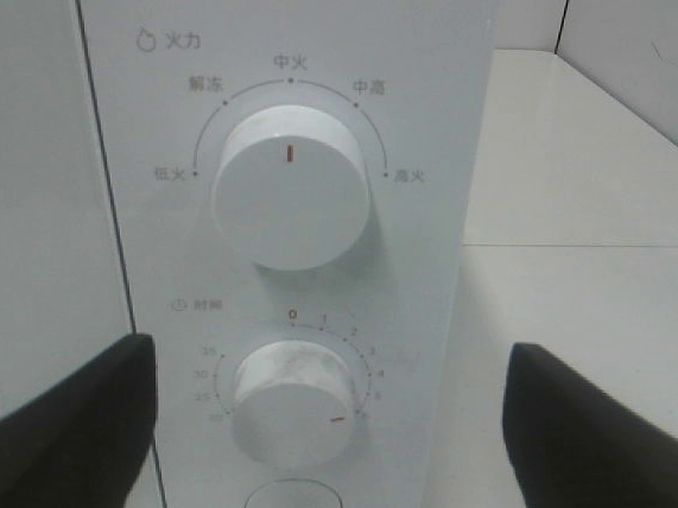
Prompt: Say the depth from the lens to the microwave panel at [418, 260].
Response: 6.4 inches

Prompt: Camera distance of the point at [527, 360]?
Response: 4.6 inches

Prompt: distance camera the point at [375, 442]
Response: 8.1 inches

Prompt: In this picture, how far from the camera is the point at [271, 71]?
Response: 5.2 inches

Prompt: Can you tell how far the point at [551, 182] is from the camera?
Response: 21.6 inches

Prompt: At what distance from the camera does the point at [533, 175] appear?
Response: 22.1 inches

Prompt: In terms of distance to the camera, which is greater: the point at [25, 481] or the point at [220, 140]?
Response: the point at [220, 140]

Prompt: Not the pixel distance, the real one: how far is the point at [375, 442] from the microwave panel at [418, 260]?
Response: 3.0 inches

